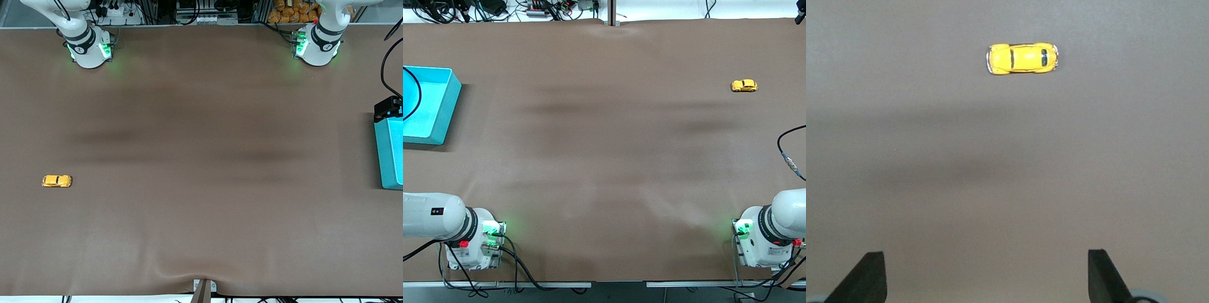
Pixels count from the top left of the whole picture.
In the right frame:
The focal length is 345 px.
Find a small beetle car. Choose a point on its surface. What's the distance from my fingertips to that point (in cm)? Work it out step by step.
Where the fingertips would meet: pixel (988, 255), depth ≈ 16.4 cm
Small beetle car: pixel (1023, 58), depth ≈ 51.7 cm
Ahead = object depth − fingertip depth = 51.7 − 16.4 = 35.3 cm
Right of the fingertips ≈ 3.1 cm
Down from the fingertips ≈ -16.8 cm
Distance = √(ahead² + right² + down²) = √(35.3² + 3.1² + (-16.8)²) = 39.2 cm
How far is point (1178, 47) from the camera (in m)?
0.541
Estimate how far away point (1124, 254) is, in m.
0.615
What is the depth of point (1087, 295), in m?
0.632
